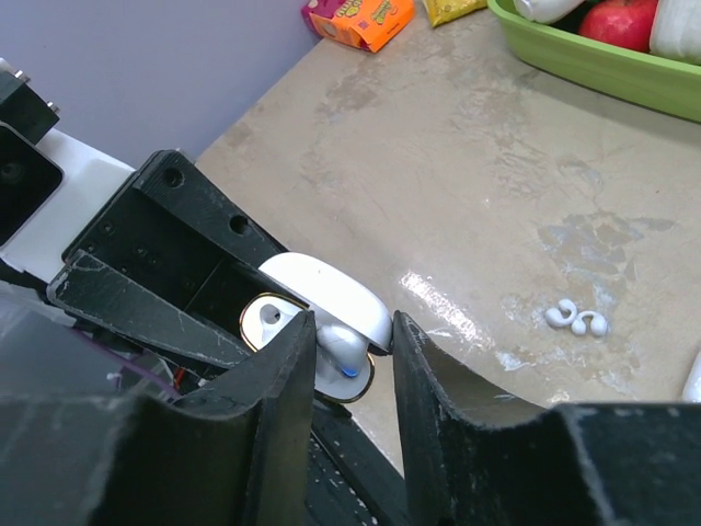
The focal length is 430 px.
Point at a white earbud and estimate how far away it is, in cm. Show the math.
Position in the image: (561, 317)
Endpoints: (549, 323), (574, 305)
Apparent size = √((574 − 549)² + (323 − 305)²) = 31 px
Real size ≈ 2.7 cm
Distance = focal length × real size / apparent size = 430 × 2.7 / 31 = 37.5 cm
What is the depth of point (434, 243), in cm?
46.8
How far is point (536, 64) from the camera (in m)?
0.51
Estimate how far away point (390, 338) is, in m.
0.15
